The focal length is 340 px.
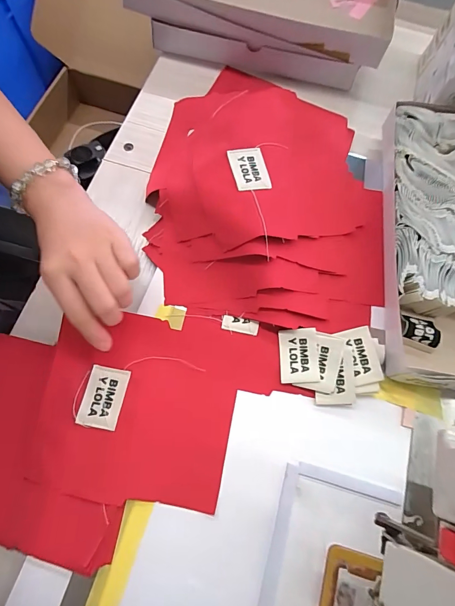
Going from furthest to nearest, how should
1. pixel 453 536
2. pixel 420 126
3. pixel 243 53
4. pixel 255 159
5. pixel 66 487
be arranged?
pixel 243 53, pixel 420 126, pixel 255 159, pixel 66 487, pixel 453 536

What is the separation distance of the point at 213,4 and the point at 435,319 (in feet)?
1.432

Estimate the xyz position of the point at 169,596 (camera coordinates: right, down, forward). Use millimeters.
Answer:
(-44, 223, 271)

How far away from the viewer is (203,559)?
277 mm

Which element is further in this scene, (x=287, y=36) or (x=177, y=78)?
(x=177, y=78)

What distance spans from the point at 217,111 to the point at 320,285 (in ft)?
0.767

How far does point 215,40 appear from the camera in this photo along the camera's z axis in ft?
1.406

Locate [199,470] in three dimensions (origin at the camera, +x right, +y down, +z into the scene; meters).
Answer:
(-0.024, 0.140, 0.294)

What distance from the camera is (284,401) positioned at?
312 mm

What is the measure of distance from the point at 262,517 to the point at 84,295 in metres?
0.225

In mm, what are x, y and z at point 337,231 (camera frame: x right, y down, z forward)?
(117, -77, 356)

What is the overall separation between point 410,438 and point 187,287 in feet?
0.804

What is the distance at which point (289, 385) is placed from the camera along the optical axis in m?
0.314

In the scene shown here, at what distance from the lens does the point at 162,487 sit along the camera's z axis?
0.287m

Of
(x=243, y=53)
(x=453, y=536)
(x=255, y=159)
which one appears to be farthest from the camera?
(x=243, y=53)

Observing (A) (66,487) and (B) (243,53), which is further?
(B) (243,53)

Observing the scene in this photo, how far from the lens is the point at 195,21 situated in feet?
1.351

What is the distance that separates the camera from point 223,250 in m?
0.323

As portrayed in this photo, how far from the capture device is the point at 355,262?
1.152 ft

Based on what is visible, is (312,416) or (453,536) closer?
(453,536)

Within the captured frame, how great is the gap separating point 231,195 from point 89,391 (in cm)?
21.8

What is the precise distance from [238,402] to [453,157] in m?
0.351

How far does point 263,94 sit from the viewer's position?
389 mm
